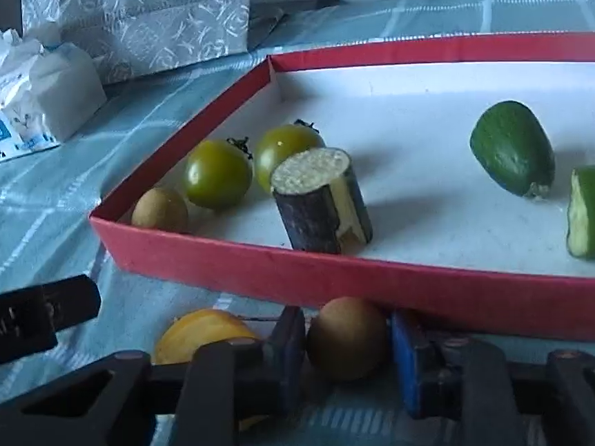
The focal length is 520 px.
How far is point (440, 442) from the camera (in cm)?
13.3
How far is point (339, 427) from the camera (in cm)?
14.5
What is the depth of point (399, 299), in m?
0.158
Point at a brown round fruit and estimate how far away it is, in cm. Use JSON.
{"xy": [348, 335], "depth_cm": 13.8}
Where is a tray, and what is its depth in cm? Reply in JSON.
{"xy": [462, 251], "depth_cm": 19.4}
